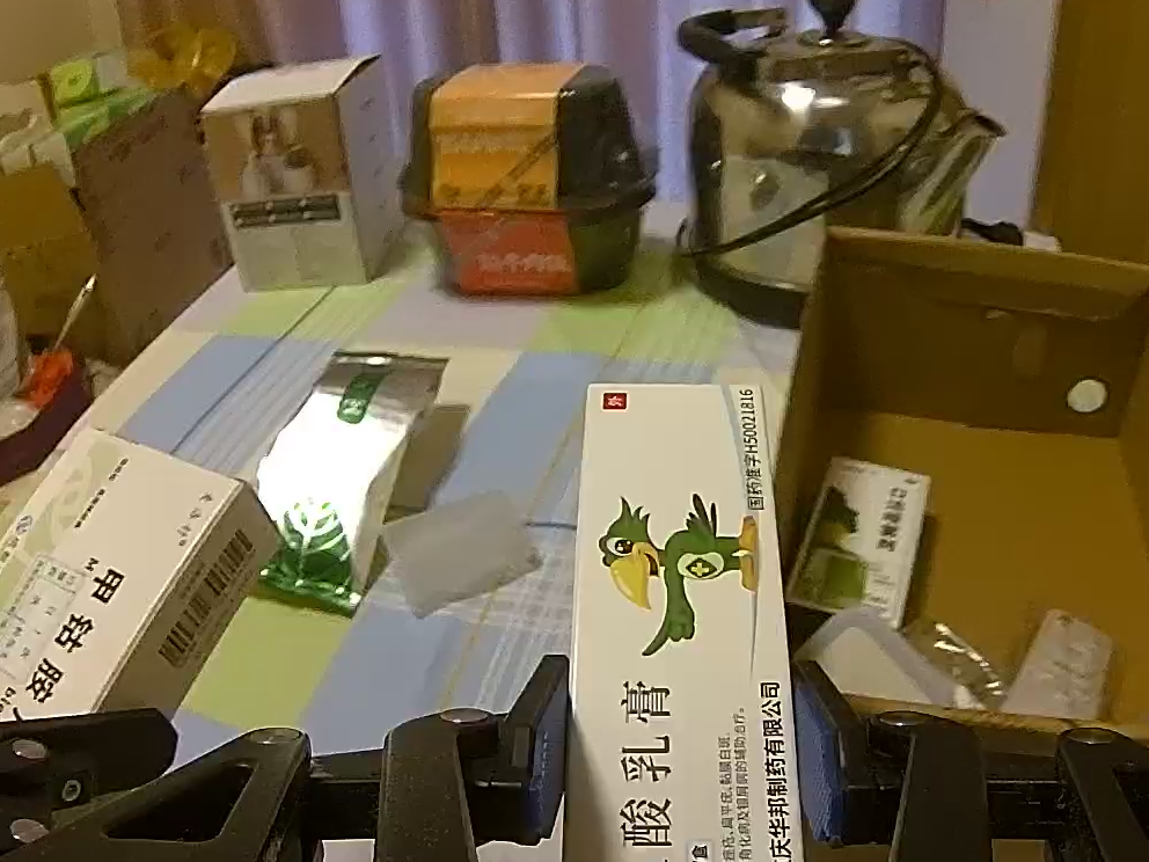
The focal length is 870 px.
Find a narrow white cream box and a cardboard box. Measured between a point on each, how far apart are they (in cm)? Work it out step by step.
Narrow white cream box: pixel (680, 824), depth: about 11.9 cm
Cardboard box: pixel (300, 144), depth: about 63.4 cm
Gap in the image plane: about 45.3 cm
Depth gap = 63.4 - 11.9 = 51.5 cm
Distance = sqrt(gap in the image plane^2 + depth gap^2) = sqrt(45.3^2 + 51.5^2) = 68.6 cm
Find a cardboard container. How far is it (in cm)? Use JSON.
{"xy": [1143, 514], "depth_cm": 46.5}
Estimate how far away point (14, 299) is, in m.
1.099
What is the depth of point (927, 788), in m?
0.080
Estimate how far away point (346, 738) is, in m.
0.376
